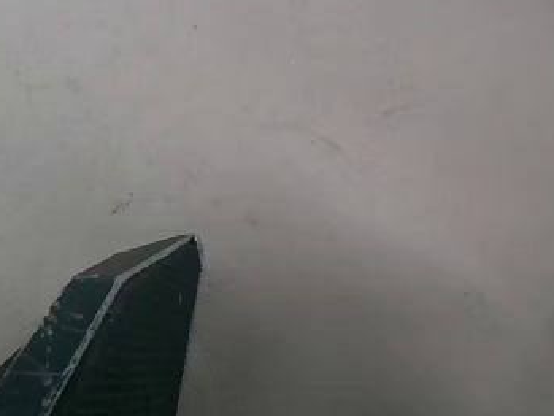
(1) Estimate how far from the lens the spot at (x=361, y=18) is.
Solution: Roughly 14.1 cm.
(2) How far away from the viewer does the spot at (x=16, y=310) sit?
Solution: I'd say 10.6 cm.
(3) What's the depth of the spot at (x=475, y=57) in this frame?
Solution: Its depth is about 13.1 cm.
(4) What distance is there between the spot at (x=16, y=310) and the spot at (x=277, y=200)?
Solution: 4.6 cm or so.
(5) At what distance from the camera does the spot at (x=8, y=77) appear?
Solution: The spot at (x=8, y=77) sits about 13.8 cm away.
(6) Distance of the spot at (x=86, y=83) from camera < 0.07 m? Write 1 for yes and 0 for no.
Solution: 0
